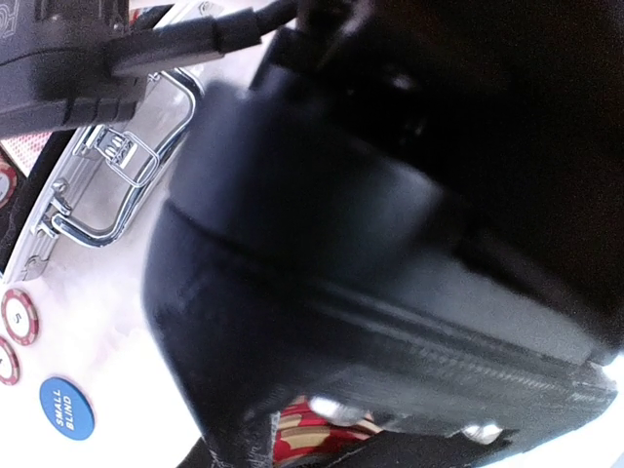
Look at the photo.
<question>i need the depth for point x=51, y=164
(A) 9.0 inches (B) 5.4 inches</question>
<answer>B</answer>
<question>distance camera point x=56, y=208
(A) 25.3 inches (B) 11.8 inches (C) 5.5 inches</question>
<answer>C</answer>
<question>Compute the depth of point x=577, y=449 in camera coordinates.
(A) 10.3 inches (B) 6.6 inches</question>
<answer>B</answer>
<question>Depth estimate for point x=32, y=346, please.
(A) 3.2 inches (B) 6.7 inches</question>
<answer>B</answer>
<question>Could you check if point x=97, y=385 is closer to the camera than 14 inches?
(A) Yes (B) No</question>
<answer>A</answer>
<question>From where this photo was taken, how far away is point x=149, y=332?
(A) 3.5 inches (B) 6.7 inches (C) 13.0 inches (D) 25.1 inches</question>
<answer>B</answer>
